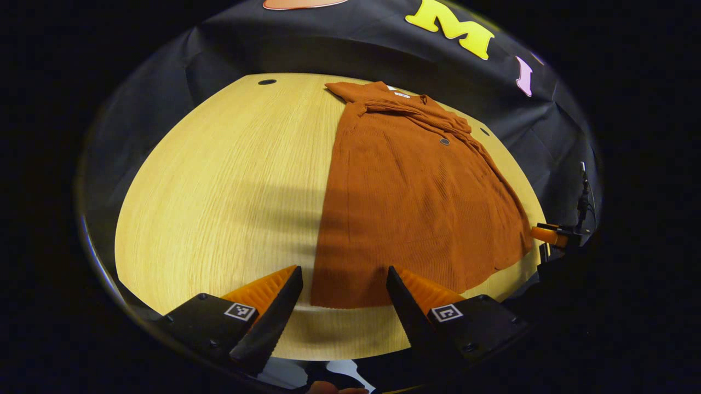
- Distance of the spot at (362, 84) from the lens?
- Looks like 43.8cm.
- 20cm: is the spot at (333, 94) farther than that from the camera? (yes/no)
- yes
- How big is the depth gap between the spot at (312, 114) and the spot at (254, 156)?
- Just about 7.9cm.
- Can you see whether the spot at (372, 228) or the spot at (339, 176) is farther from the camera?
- The more distant is the spot at (339, 176).
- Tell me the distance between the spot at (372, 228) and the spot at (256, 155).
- Roughly 17.7cm.
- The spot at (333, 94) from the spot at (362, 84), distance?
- It's about 18.6cm.
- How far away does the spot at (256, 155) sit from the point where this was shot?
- Looks like 19.8cm.
